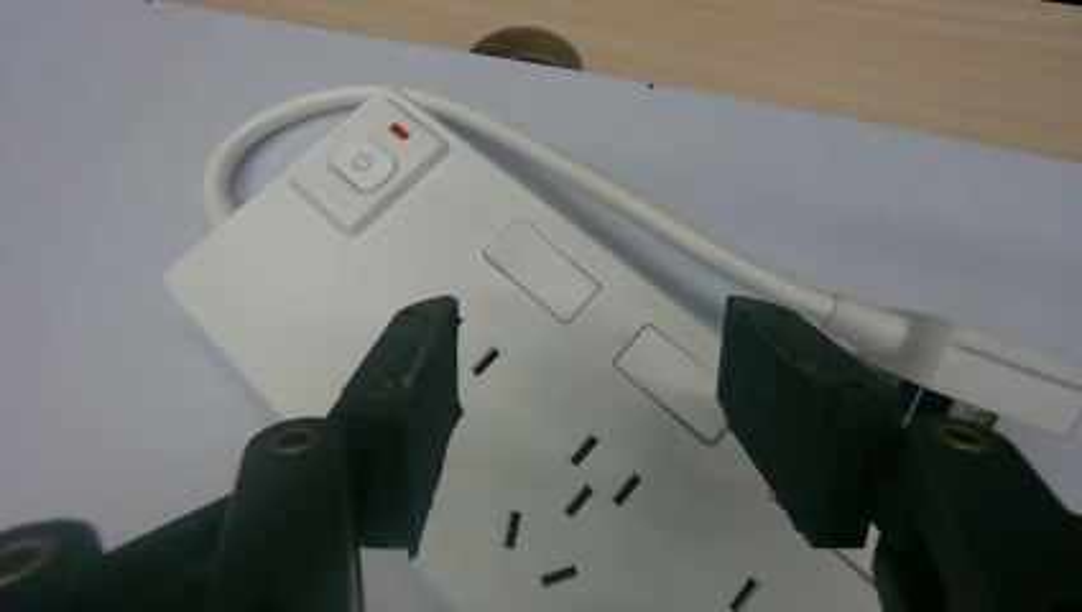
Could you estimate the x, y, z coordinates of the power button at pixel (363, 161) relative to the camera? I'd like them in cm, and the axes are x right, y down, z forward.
(-4.9, -4.0, 15.3)
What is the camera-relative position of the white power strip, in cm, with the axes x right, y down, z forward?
(1.4, 4.5, 12.1)
